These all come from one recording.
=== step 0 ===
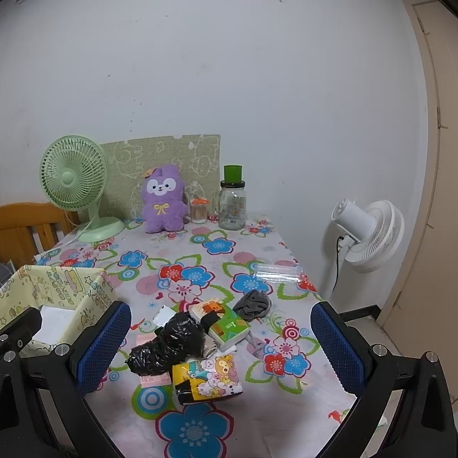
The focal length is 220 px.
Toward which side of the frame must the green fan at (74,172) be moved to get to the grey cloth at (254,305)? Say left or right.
Right.
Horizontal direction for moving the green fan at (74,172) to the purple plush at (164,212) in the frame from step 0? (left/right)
Right.
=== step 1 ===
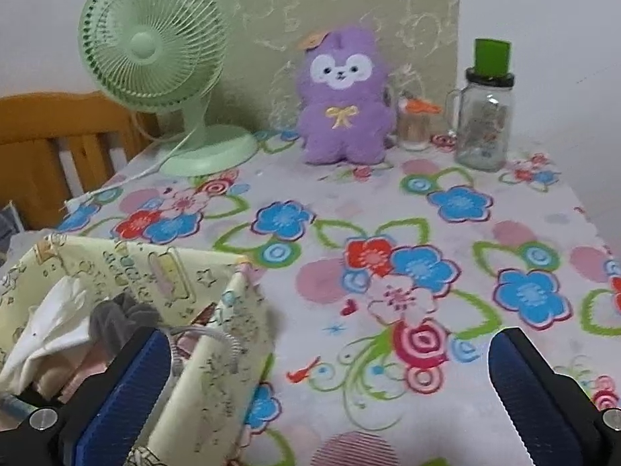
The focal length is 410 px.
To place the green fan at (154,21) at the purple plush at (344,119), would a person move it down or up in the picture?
Down.
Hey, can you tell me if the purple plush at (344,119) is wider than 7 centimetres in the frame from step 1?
Yes.
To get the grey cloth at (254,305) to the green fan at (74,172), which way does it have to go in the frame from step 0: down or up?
Up.
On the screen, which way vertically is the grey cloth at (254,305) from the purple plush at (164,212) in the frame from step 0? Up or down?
Down.
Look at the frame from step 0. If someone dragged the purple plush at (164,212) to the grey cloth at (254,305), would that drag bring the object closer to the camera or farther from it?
Closer.
